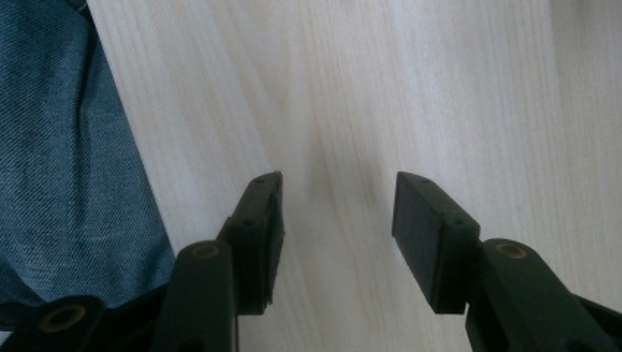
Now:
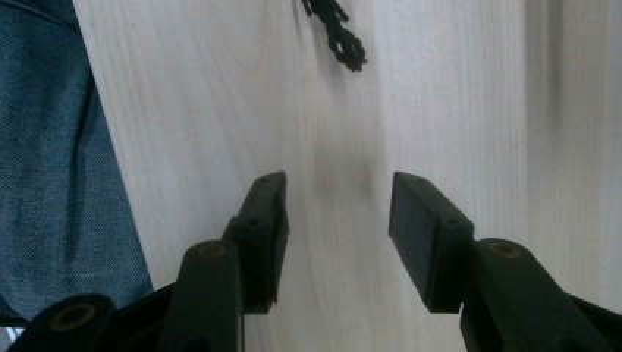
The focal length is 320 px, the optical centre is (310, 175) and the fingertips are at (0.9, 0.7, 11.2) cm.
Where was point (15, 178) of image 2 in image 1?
[18, 141]
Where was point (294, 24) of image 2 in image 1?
out of view
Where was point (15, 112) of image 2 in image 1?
[14, 75]
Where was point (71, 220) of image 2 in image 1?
[78, 182]
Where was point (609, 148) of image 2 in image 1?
out of view
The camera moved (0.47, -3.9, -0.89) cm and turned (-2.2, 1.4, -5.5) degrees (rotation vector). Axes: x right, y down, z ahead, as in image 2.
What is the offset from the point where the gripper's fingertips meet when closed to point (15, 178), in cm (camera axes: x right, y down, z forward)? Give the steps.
In image 1: (18, 141)
Lens distortion: small
Corrected for the turn = (18, 141) rotated by (2.2, -1.4, 5.5) degrees = (7, 98)
Disparity in y = 98 - 178 = -80 px
Pixels from centre = 98 - 175 = -77 px
Depth = (focal length * move down - pixels from centre * move ahead) / disparity = (320 * (-3.9) - (-77) * (-0.89)) / (-80) = (-1248 - 68.53) / (-80) = -1316.53 / (-80) = 16.5 cm
Right of the camera ≈ -15.4 cm
Down from the camera ≈ 0.1 cm
From the fingertips = (right, down, depth) - fingertips = (-15.4, 0.1, 16.5) - (0.9, 0.7, 11.2) = (-16.3, -0.6, 5.3) cm
Between the fingers? no
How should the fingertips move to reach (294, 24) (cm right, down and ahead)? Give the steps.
In image 1: out of view, so can't triangulate
Depth by eye ≈ 11.7 cm
Right of the camera = (x - centre x) * depth / focal length = (294 - 310) * 11.7 / 320 = -0.6 cm
Down from the camera = (y - centre y) * depth / focal length = (24 - 175) * 11.7 / 320 = -5.5 cm
From the fingertips = (right, down, depth) - fingertips = (-0.6, -5.5, 11.7) - (0.9, 0.7, 11.2) = (-1.5, -6.2, 0.5) cm
Between the fingers? no
